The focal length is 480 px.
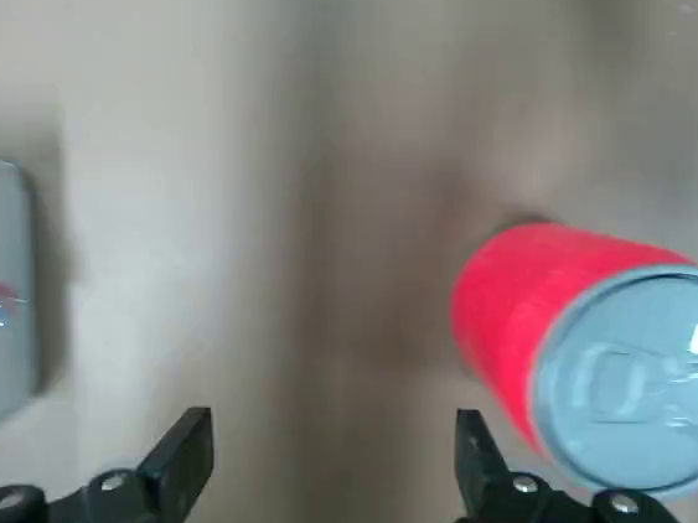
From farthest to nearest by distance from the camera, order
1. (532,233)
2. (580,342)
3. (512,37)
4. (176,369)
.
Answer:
(176,369) → (512,37) → (532,233) → (580,342)

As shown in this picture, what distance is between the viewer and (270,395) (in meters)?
0.521

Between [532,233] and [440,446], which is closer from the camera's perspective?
[532,233]

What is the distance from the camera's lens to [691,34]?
0.468 metres

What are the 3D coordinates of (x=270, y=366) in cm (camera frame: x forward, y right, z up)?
(51.5, -8.3, -11.2)

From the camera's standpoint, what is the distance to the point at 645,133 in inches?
18.99

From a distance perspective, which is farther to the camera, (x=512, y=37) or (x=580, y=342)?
(x=512, y=37)

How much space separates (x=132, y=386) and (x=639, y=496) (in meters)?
0.520

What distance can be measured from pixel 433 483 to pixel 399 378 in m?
0.134

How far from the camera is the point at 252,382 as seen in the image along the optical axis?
0.518 m

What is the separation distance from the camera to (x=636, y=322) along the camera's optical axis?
11.31 inches

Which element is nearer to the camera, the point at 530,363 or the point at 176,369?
the point at 530,363

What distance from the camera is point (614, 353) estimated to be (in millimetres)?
291

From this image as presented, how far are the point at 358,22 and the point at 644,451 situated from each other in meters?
0.427

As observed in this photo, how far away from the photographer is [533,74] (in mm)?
472

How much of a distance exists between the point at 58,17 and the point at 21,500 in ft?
1.639

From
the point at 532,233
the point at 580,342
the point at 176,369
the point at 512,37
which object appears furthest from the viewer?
the point at 176,369

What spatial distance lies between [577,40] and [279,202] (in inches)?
13.24

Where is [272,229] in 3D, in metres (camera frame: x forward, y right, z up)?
(0.492, -0.078, 0.032)

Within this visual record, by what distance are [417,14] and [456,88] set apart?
80mm

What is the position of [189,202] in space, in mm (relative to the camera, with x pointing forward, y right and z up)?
(487, -160, 59)

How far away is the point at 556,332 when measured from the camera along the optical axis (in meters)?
0.294

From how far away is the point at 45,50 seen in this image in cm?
46.2
